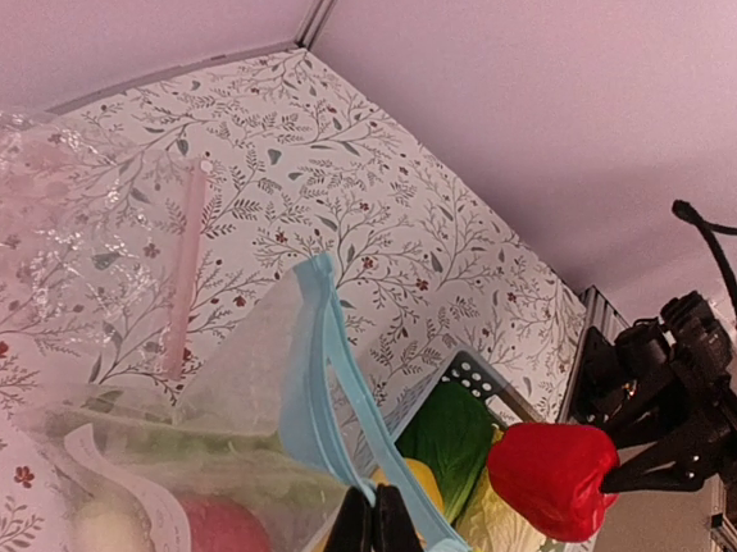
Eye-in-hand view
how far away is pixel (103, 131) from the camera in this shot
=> 16.8 inches, roughly.
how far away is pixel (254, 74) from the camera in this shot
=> 24.4 inches, roughly.
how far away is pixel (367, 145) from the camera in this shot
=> 25.4 inches, roughly.
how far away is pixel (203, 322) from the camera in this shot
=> 14.7 inches, roughly.
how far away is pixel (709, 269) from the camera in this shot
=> 23.7 inches, roughly.
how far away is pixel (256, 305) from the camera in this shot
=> 16.0 inches, roughly.
